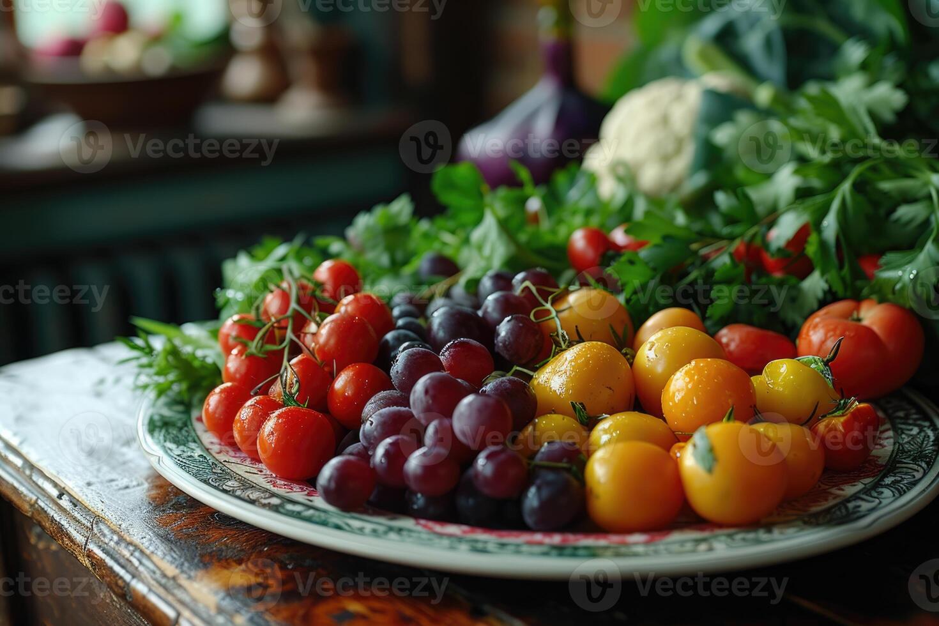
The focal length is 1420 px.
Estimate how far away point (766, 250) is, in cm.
70.1
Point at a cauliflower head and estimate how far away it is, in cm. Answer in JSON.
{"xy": [648, 138], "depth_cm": 91.6}
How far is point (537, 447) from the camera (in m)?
0.535
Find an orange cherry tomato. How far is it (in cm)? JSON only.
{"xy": [707, 395], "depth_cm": 54.1}
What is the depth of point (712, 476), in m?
0.503
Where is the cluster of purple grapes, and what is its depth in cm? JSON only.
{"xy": [459, 417], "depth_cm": 51.9}
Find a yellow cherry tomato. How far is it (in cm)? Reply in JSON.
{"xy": [732, 474], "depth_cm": 50.1}
